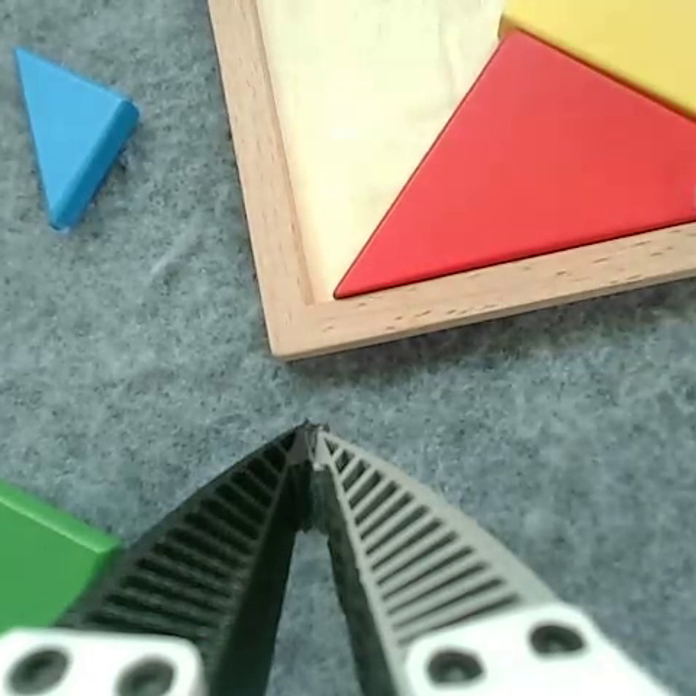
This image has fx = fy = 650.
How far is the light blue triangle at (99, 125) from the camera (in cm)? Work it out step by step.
Actual size ≈ 2.4 cm
Endpoints: (32, 140), (137, 118)
Size in the image = √((137 - 32)² + (140 - 118)²) = 107 px
Distance = focal length · actual size / size in the image = 650 · 2.4 / 107 = 14.6 cm
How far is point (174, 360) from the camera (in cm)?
14.7
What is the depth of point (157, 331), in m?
0.15
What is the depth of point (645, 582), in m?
0.12
